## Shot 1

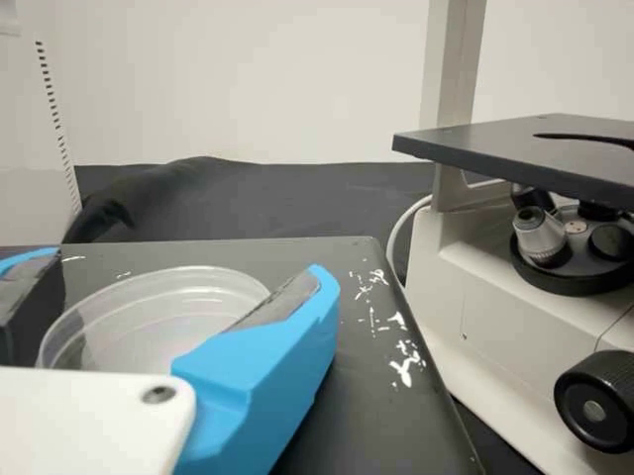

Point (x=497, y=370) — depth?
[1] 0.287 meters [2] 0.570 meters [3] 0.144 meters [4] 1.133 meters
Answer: [1]
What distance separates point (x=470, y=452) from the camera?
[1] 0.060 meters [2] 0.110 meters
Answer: [2]
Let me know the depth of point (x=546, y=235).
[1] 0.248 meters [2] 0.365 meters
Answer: [1]
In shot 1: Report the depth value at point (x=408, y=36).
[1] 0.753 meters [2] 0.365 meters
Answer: [1]
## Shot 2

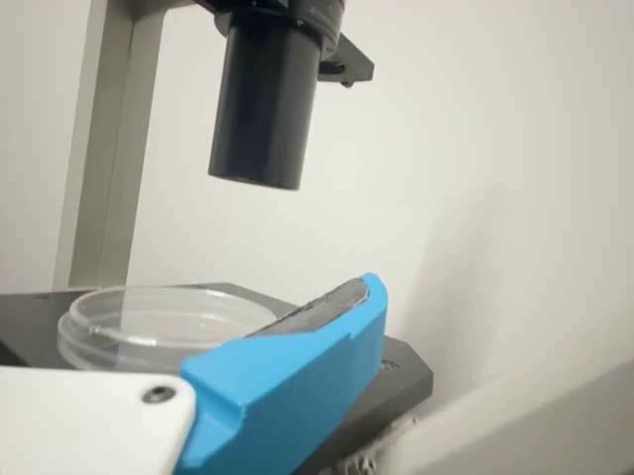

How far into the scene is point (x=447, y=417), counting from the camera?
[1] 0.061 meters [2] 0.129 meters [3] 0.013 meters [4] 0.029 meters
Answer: [2]
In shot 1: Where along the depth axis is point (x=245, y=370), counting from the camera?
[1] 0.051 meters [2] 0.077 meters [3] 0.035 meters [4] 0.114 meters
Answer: [2]
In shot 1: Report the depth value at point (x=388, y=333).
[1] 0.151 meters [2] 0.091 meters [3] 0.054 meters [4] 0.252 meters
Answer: [1]
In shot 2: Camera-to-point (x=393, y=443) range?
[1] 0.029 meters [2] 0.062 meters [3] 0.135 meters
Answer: [3]
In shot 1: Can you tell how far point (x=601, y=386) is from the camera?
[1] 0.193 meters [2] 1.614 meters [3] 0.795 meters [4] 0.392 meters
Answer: [1]
